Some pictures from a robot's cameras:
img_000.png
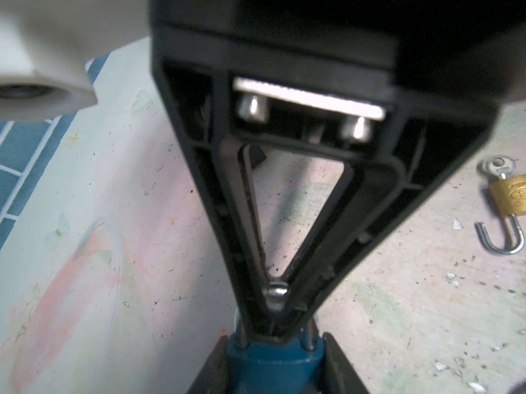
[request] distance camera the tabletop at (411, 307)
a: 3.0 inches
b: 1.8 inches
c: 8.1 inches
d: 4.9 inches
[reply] d: 4.9 inches
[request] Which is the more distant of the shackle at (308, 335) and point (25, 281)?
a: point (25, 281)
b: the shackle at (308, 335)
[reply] a: point (25, 281)
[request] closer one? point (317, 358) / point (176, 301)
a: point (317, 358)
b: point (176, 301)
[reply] a: point (317, 358)
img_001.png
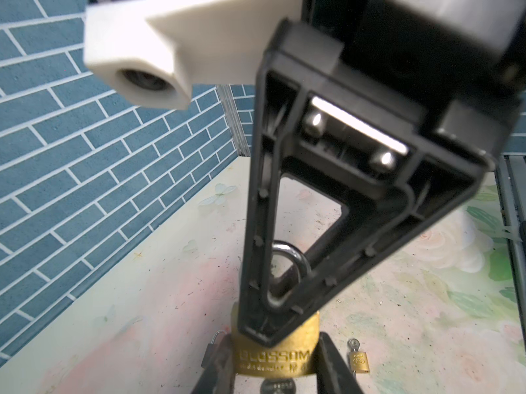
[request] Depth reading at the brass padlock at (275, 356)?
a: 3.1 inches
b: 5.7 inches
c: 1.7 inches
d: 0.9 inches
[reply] a: 3.1 inches
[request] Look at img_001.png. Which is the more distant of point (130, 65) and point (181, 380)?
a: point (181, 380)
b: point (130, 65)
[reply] a: point (181, 380)
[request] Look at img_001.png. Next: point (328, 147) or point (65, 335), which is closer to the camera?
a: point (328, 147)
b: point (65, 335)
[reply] a: point (328, 147)
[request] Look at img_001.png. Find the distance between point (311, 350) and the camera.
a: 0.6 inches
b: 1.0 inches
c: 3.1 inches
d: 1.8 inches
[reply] c: 3.1 inches
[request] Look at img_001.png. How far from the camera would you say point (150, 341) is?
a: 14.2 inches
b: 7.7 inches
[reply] a: 14.2 inches
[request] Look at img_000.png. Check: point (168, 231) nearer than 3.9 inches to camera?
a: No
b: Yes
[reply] a: No
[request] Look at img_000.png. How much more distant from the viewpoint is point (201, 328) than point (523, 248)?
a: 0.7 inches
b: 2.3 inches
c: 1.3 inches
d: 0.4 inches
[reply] b: 2.3 inches
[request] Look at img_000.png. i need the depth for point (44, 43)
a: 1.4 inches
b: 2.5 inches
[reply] b: 2.5 inches
